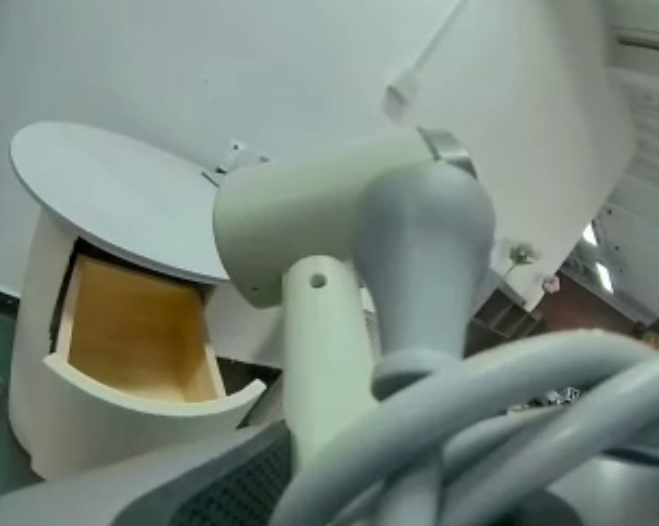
The drawer near <135, 332> appears at a camera distance of 522 millimeters.
Pixel <144, 247> appears at a camera distance of 361 millimeters.
Pixel <293, 200> appears at a camera distance of 137 millimeters.
Pixel <137, 185> appears at a camera distance of 498 millimeters.
Pixel <350, 14> appears at a camera distance of 813 millimeters.
